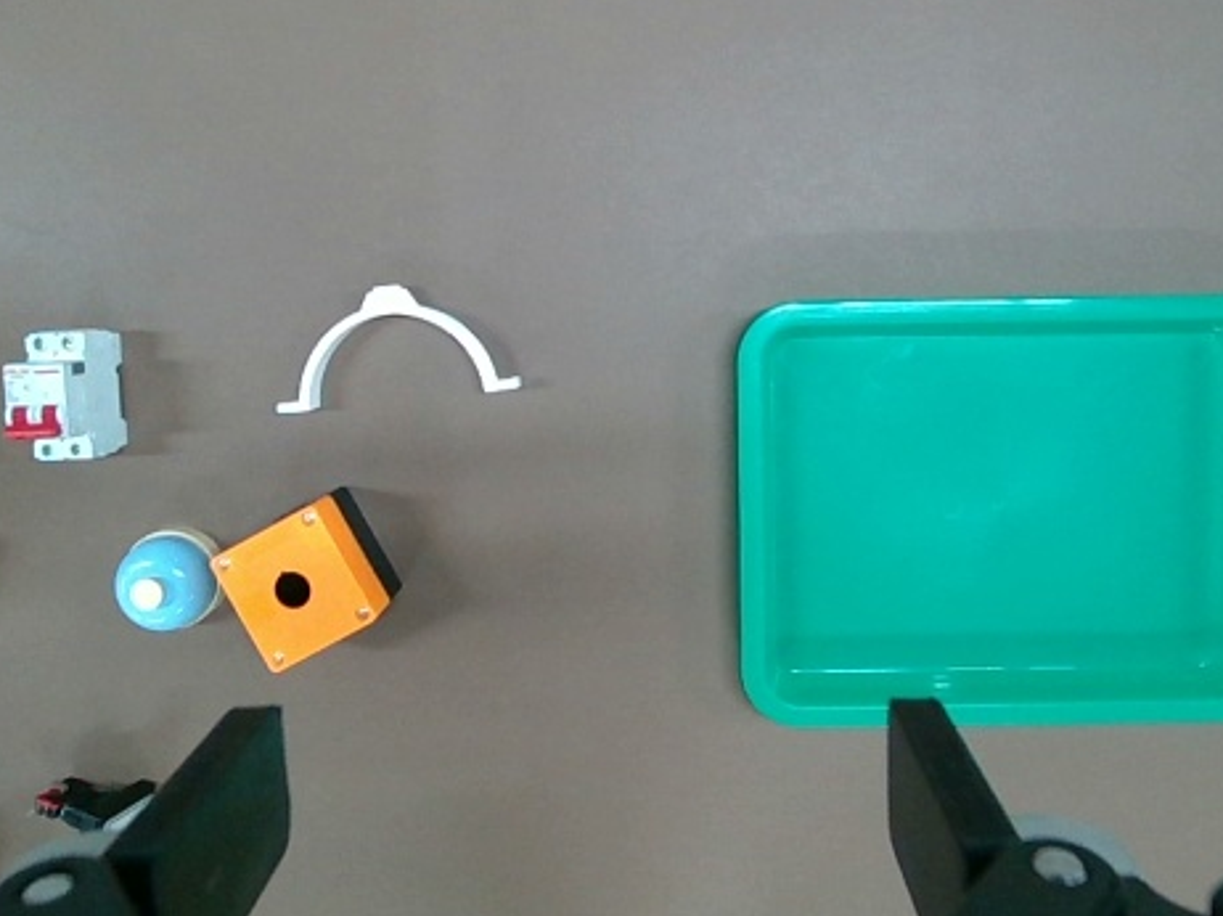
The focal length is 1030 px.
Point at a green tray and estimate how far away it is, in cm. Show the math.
Position in the image: (1009, 501)
Endpoints: (1010, 299), (1017, 720)
Size in the image = sqrt((1017 - 1010)**2 + (720 - 299)**2) = 421 px
True size ~ 25.9 cm
Distance = focal length * true size / size in the image = 1030 * 25.9 / 421 = 63.4 cm
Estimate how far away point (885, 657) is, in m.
0.652
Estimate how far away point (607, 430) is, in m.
0.646
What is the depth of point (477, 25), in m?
0.628
